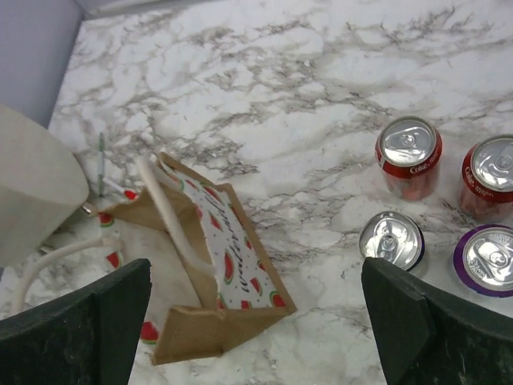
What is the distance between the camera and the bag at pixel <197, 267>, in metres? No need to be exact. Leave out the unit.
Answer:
0.33
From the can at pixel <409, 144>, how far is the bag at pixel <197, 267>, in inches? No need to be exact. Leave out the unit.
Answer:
9
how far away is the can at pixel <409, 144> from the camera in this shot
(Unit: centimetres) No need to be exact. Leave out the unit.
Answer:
35
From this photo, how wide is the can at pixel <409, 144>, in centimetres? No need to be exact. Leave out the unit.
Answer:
6
